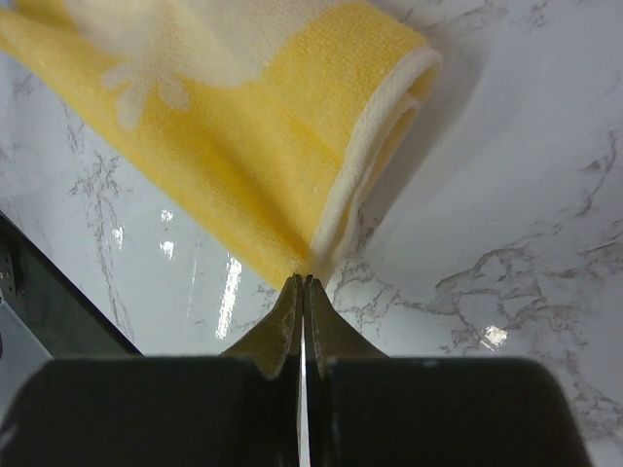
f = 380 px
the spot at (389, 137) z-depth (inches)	5.0
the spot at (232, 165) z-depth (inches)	6.4
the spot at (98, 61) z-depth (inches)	7.3
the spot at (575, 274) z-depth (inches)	4.6
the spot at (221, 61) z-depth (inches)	6.0
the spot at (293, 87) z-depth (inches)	5.2
